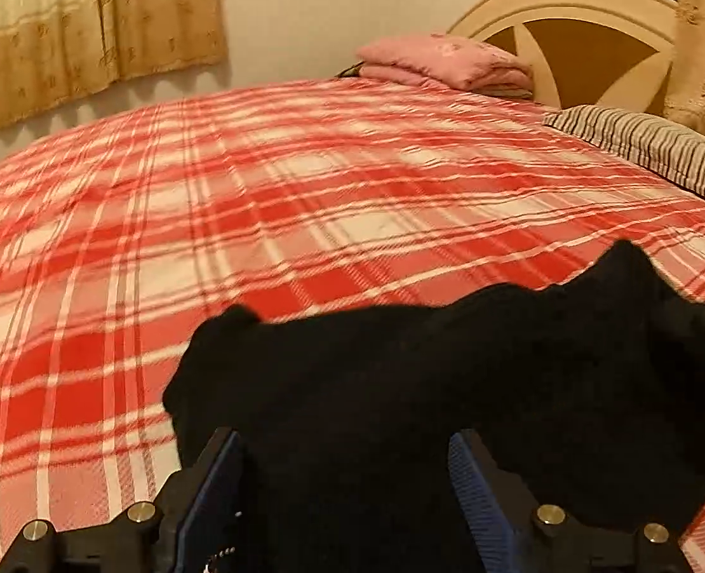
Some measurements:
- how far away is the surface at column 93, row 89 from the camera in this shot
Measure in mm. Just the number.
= 1523
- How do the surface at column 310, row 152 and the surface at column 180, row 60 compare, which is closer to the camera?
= surface at column 310, row 152
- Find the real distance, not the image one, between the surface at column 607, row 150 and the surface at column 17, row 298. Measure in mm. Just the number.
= 1018
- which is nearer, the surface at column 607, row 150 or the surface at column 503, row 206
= surface at column 503, row 206
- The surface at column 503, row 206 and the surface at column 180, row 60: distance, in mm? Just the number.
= 2045
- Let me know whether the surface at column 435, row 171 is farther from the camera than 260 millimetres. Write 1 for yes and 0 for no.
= 1
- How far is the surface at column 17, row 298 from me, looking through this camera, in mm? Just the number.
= 240
